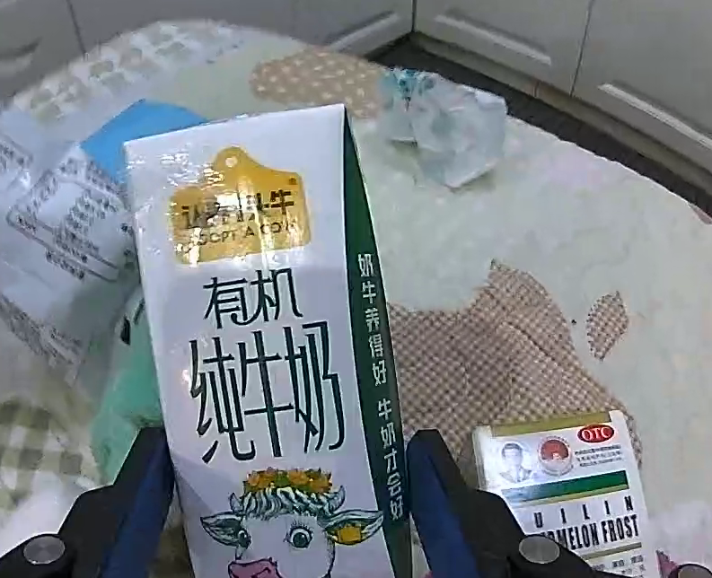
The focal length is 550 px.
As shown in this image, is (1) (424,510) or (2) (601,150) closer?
(1) (424,510)

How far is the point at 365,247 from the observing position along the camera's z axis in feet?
0.354

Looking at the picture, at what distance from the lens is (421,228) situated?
24.2 centimetres

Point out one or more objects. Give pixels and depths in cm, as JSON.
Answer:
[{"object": "milk carton", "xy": [267, 385], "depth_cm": 10.3}]

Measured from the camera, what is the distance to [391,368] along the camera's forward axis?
0.360 feet

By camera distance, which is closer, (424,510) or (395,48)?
(424,510)

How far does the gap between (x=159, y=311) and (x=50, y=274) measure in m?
0.074

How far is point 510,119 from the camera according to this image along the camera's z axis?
29.9cm

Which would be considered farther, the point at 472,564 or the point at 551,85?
the point at 551,85

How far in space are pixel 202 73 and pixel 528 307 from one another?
9.93 inches

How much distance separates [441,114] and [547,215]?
6.8cm

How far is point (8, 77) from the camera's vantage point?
2.021ft

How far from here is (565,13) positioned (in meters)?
1.078

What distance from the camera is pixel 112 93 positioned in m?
0.321

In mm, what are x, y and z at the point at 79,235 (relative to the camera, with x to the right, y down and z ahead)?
(-84, -17, 153)

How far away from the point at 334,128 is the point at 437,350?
0.372ft

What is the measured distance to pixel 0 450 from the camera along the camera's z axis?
0.166m

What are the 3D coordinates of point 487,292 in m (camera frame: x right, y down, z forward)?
(0.053, 0.001, 0.220)
